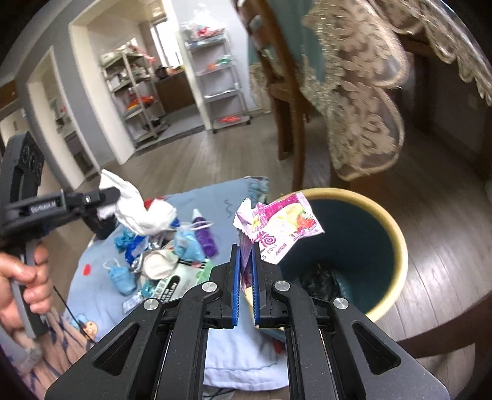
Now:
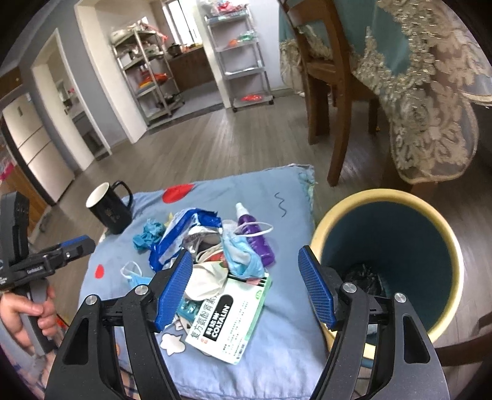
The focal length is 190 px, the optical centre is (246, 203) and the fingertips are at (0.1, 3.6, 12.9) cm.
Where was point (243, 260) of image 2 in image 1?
[183, 245]
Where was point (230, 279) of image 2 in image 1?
[180, 264]
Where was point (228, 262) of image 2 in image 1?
[175, 247]
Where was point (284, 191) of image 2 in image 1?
[234, 198]
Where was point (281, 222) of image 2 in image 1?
[226, 222]
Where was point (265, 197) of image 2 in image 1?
[218, 203]
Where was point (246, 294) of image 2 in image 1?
[189, 274]
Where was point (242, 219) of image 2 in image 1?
[196, 220]
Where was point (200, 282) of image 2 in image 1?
[157, 264]
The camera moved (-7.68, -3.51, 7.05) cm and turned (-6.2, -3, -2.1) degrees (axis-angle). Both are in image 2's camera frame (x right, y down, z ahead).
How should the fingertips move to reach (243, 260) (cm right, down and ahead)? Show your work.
Same point in image 1: (183, 245)
Lens distortion: too large to triangulate
Depth: about 20.5 cm
Right of the camera: about -0.4 cm
Down from the camera: about 6.4 cm
From the fingertips = (right, down, depth) - fingertips = (-0.4, 6.4, 20.5) - (0.1, 3.6, 12.9) = (-0.5, 2.8, 7.6) cm
Between the fingers? no
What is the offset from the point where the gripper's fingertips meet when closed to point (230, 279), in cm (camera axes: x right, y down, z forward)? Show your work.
Same point in image 1: (180, 264)
Lens distortion: too large to triangulate
Depth: about 23.4 cm
Right of the camera: about -2.2 cm
Down from the camera: about 10.0 cm
From the fingertips = (right, down, depth) - fingertips = (-2.2, 10.0, 23.4) - (0.1, 3.6, 12.9) = (-2.3, 6.4, 10.5) cm
Between the fingers? no
